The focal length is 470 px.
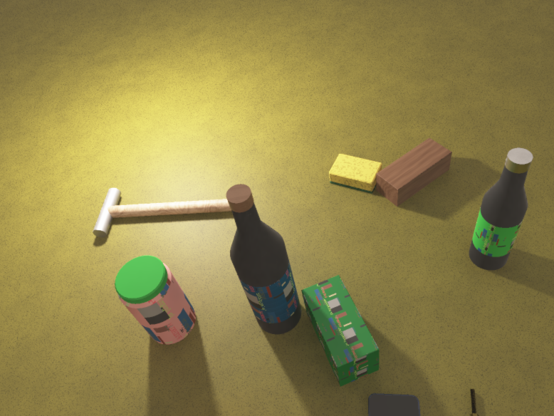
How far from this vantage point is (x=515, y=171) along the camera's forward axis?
0.61 m

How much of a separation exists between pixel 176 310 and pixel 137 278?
0.267ft

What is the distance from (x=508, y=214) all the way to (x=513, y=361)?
0.21 metres

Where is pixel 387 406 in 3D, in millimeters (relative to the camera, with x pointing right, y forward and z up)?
(154, 653, -275)

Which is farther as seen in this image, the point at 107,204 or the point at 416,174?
the point at 107,204

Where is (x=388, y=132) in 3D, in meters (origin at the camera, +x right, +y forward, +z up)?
(0.239, 1.011, 0.161)

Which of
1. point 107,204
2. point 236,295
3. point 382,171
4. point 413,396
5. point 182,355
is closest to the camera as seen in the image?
point 413,396

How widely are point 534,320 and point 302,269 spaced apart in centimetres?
36.7

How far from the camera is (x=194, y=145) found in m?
1.09

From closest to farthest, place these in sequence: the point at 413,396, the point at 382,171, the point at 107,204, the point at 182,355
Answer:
the point at 413,396, the point at 182,355, the point at 382,171, the point at 107,204

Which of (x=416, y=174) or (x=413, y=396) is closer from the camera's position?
(x=413, y=396)

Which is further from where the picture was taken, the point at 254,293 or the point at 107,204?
the point at 107,204

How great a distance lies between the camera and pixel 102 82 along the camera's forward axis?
132.2cm

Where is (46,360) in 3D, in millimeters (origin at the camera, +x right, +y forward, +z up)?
(-387, 794, -256)

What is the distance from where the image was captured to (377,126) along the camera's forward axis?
3.377 ft

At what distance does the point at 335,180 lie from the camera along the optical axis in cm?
93.1

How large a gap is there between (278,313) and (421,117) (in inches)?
22.53

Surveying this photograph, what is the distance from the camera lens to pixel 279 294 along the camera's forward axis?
669mm

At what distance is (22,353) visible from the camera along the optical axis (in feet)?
2.66

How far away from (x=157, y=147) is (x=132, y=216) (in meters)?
0.20

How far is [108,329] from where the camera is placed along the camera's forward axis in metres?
0.81

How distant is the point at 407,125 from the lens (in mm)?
1017

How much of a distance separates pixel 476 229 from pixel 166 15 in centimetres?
121.3
